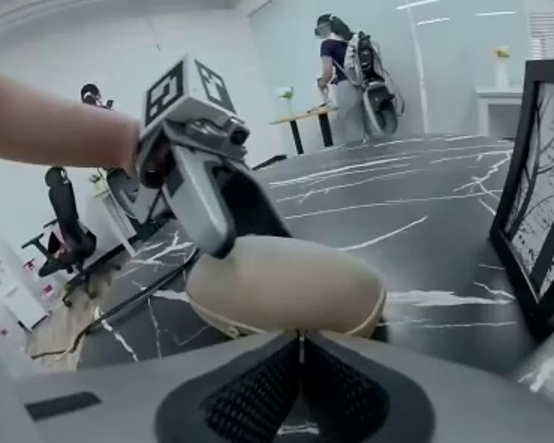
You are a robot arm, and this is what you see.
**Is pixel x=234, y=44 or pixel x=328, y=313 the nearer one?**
pixel x=328, y=313

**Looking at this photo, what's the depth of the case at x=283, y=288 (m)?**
0.12 m

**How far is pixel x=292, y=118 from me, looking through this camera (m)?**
2.09 m

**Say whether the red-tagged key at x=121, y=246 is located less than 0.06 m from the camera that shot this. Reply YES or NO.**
I can't tell, because I don't see any red-tagged key.

